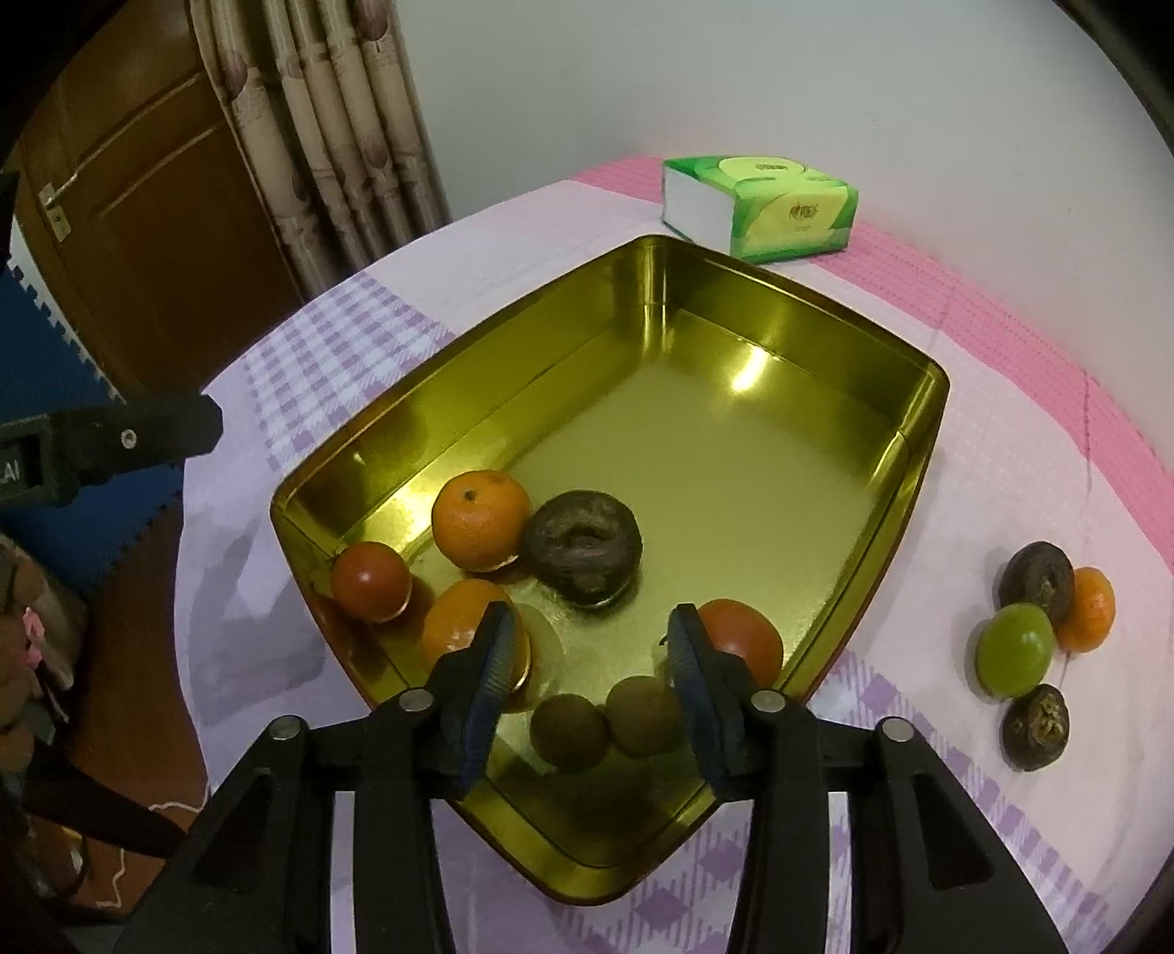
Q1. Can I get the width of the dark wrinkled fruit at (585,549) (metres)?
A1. 0.041m.

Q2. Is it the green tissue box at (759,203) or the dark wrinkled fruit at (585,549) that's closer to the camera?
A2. The dark wrinkled fruit.

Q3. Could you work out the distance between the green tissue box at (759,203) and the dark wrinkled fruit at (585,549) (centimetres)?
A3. 25.8cm.

